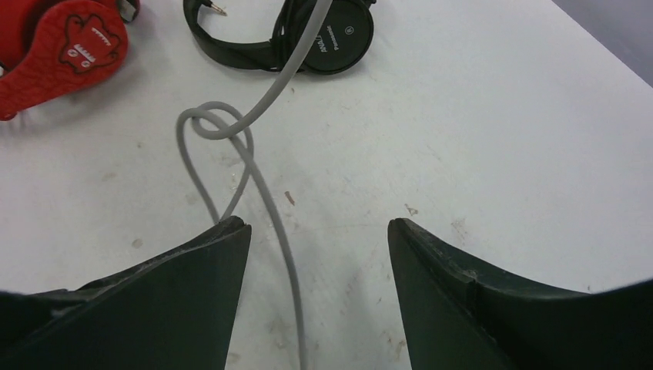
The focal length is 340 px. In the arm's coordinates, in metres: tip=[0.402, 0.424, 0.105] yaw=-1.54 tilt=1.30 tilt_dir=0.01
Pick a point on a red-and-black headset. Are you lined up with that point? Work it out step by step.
Red-and-black headset: at (64, 38)
Where the gripper would land, going straight down: (309, 264)
Offset right in the image ~ -0.166 m
Offset up in the image ~ 0.132 m
Image right, in the arm's axes = (cos(yaw), sin(yaw)) = (cos(-1.54), sin(-1.54)) = (0.031, -1.000)
Image up, in the arm's axes = (-sin(yaw), cos(yaw)) = (1.000, 0.031)
Move = offset right * image right + offset up * image up = -0.166 * (0.031, -1.000) + 0.132 * (1.000, 0.031) = (0.127, 0.170) m
New position = tip + move = (0.402, 0.424) + (0.127, 0.170) = (0.529, 0.594) m
Length of the move = sqrt(0.127**2 + 0.170**2) = 0.212 m
Lined up (within 0.02 m)? 0.212 >= 0.02, so no
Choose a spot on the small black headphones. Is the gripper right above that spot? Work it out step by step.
Small black headphones: at (343, 40)
Where the gripper would land, going straight down: (309, 264)
Offset right in the image ~ 0.023 m
Offset up in the image ~ 0.166 m
Image right, in the arm's axes = (cos(yaw), sin(yaw)) = (cos(-1.54), sin(-1.54)) = (0.031, -1.000)
Image up, in the arm's axes = (-sin(yaw), cos(yaw)) = (1.000, 0.031)
Move = offset right * image right + offset up * image up = 0.023 * (0.031, -1.000) + 0.166 * (1.000, 0.031) = (0.167, -0.018) m
New position = tip + move = (0.402, 0.424) + (0.167, -0.018) = (0.569, 0.406) m
Length of the move = sqrt(0.167**2 + (-0.018)**2) = 0.168 m
Lined up (within 0.02 m)? 0.168 >= 0.02, so no
